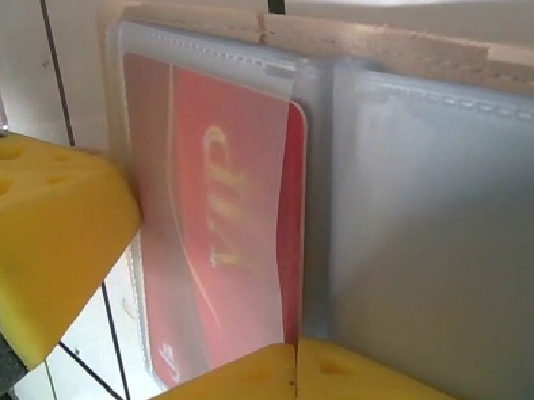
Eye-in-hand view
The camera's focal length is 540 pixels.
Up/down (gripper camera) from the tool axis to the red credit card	Up
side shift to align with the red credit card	1.4 centimetres left
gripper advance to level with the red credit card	2.0 centimetres
